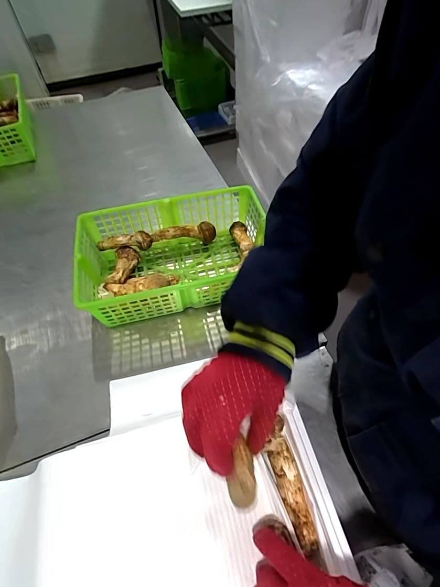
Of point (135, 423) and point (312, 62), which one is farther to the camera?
point (312, 62)

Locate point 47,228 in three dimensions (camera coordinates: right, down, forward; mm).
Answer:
(-390, -147, 718)

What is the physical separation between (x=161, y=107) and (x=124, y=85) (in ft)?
4.844

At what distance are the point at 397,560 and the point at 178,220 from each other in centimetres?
63.2

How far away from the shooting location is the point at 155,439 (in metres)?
0.367

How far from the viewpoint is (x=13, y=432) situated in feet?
1.579

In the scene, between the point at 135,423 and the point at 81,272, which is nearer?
the point at 135,423

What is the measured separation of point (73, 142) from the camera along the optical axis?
3.438 ft

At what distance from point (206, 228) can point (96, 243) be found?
0.224 meters

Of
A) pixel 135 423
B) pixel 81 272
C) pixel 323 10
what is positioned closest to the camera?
pixel 135 423

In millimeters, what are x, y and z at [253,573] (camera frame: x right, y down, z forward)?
(34, 285, 321)

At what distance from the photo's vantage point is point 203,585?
314 millimetres

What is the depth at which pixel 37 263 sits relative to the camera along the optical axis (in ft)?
2.205

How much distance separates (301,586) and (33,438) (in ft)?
1.361

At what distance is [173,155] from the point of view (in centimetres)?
87.0

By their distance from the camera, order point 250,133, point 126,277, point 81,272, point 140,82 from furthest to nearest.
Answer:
point 140,82
point 250,133
point 126,277
point 81,272

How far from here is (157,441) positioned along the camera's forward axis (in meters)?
0.366

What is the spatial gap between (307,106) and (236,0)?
51.6cm

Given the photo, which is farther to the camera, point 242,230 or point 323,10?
point 323,10

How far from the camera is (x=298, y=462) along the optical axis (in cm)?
35.6

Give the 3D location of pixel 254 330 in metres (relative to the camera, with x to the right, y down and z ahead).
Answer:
(0.033, 0.036, 0.304)

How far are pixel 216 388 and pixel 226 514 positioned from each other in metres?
0.166

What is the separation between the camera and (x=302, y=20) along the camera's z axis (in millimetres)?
1033
